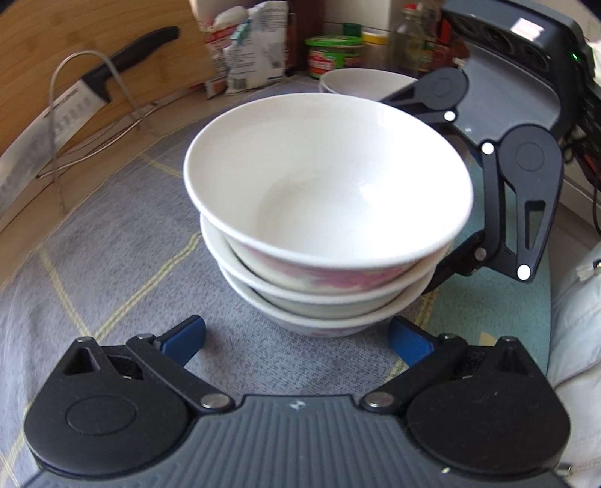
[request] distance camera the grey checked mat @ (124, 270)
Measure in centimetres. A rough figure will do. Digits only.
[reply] 17
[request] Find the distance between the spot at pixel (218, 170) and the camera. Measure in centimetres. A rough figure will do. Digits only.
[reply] 11
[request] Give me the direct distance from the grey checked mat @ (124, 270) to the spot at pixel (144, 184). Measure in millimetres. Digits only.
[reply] 106
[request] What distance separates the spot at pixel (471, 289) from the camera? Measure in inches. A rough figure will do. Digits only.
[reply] 7
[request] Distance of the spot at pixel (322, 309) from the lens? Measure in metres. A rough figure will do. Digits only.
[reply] 0.09
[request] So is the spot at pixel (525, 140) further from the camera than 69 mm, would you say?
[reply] Yep.
